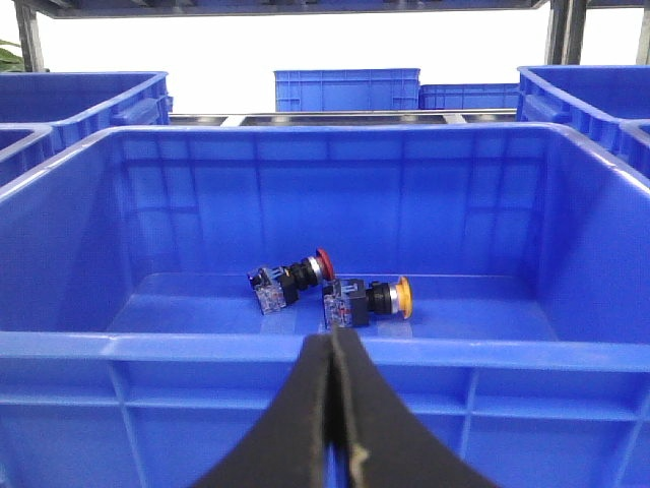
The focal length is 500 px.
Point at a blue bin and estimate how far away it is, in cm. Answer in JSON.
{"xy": [319, 90], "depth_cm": 148.8}
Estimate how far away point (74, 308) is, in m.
0.406
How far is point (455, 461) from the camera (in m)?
0.066
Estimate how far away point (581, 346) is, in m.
0.184
